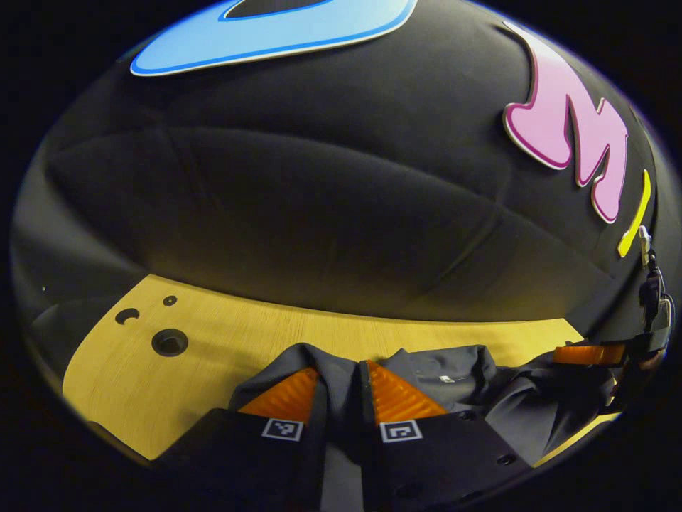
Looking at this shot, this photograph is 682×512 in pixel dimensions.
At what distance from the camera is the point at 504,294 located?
1.008 feet

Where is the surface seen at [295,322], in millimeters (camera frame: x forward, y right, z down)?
(312, -66, 109)

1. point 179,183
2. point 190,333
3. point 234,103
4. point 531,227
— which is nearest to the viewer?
point 234,103

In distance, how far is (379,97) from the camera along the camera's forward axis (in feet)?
0.430

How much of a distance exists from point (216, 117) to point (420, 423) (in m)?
0.248

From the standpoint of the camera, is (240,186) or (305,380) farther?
(240,186)

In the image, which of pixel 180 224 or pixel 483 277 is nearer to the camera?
pixel 180 224

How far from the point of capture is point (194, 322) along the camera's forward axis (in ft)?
0.859

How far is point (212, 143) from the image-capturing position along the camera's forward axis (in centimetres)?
15.0

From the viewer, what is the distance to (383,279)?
0.891 ft

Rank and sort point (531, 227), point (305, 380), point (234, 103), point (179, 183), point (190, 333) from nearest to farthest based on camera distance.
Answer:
point (305, 380) → point (234, 103) → point (179, 183) → point (531, 227) → point (190, 333)

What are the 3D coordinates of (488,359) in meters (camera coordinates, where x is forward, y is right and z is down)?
(0.263, 0.227, 0.181)

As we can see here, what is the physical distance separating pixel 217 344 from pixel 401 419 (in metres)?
0.265

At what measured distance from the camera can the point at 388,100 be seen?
13.2cm

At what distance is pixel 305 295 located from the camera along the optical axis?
11.87 inches

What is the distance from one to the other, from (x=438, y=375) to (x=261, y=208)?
12.70 inches

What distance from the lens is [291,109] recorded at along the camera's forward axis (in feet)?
0.451

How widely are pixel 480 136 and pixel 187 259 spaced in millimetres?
359

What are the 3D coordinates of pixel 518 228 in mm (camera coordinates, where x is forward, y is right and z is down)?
(210, 211, -39)

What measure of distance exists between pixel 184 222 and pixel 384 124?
0.226 metres

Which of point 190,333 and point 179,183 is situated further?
point 190,333

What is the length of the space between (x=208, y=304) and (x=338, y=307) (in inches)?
7.93

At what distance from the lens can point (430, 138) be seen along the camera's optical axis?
15.2cm
